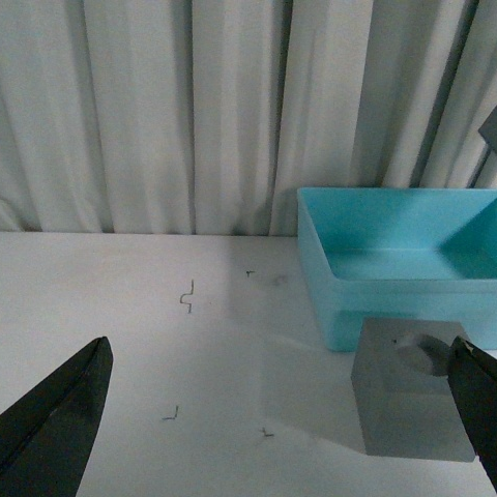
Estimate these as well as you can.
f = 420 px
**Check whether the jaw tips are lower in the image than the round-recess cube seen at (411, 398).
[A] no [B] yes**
[A] no

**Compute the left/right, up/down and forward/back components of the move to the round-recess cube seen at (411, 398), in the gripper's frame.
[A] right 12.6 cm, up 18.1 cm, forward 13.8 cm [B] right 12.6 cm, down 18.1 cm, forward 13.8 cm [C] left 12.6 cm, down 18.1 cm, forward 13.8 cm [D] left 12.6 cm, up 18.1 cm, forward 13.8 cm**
[B] right 12.6 cm, down 18.1 cm, forward 13.8 cm

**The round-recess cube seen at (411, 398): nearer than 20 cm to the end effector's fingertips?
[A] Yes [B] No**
[B] No

